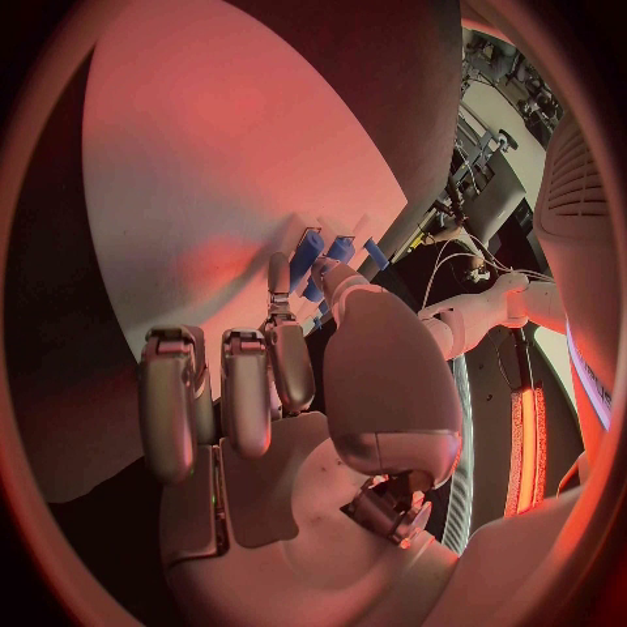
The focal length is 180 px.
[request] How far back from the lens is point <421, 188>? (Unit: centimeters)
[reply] 28.7 centimeters.
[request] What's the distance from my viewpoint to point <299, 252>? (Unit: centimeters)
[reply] 11.9 centimeters.
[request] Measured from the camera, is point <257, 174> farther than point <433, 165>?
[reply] Nope.
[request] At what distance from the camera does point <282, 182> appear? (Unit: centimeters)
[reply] 8.6 centimeters.
